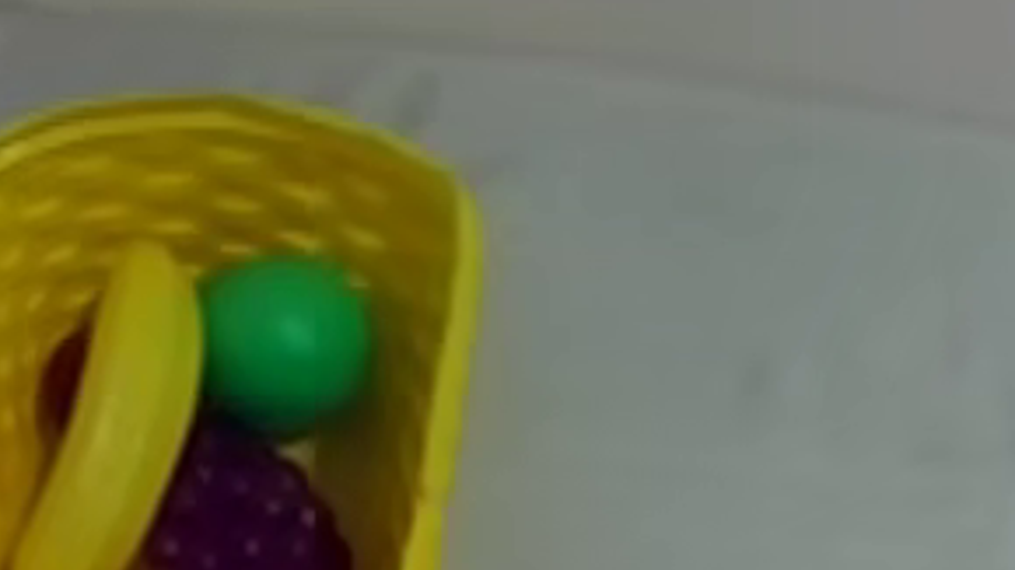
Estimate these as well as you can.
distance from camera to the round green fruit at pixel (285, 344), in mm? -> 447 mm or so.
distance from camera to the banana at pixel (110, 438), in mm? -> 410 mm or so.
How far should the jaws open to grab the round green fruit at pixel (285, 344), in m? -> Something like 0.059 m.
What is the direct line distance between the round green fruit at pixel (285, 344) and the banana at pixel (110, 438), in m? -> Looks like 0.069 m.
